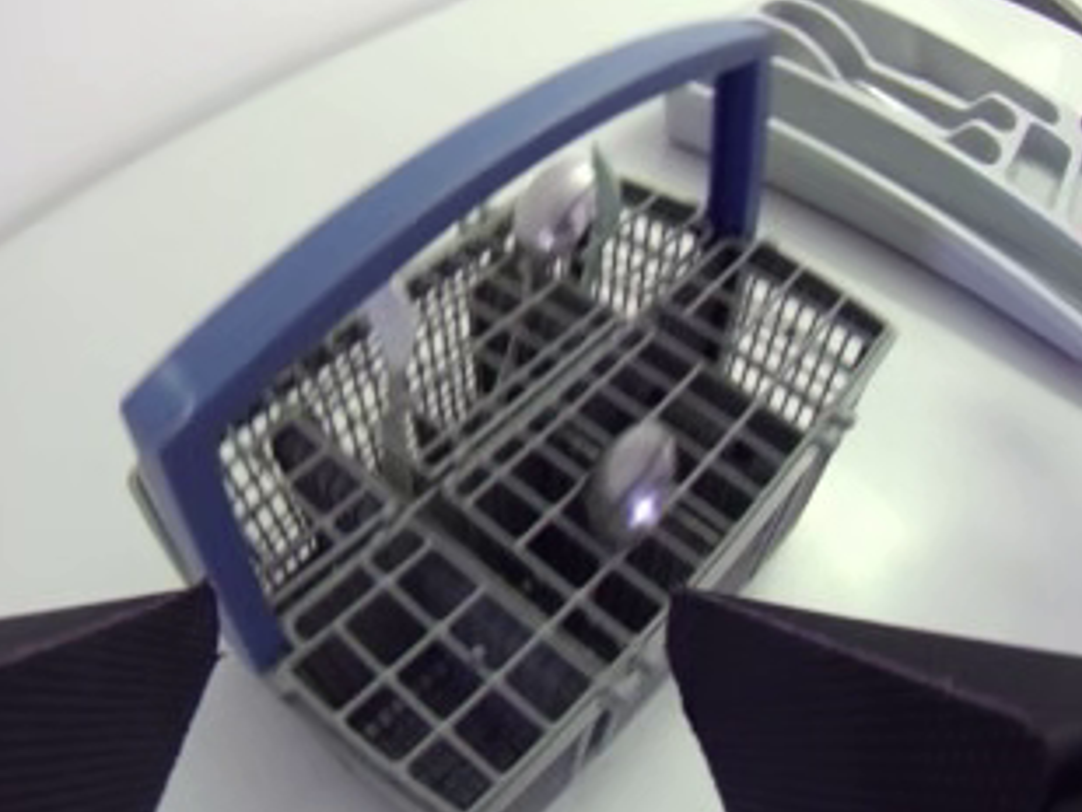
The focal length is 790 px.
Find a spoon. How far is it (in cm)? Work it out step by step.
Position in the image: (632, 470)
Endpoints: (590, 527), (677, 441)
Size in pixels = √((677 − 590)² + (527 − 441)²) = 122 px
Physical size ≈ 3.3 cm
Distance from the camera = focal length × physical size ÷ size in pixels = 790 × 3.3 ÷ 122 = 21.4 cm
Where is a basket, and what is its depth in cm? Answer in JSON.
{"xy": [544, 498], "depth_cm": 22.2}
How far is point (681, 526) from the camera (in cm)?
20.3
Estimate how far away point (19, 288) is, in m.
0.49
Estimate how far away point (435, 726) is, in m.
0.17
